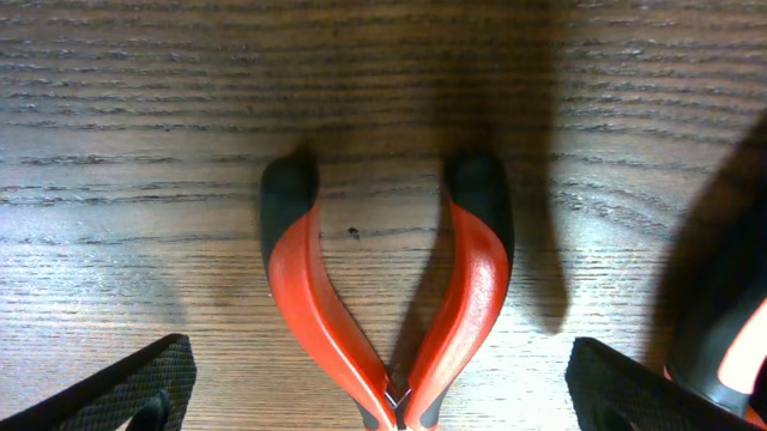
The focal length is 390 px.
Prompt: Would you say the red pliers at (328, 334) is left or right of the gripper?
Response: left

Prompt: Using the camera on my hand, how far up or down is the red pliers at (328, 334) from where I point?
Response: 10 mm up

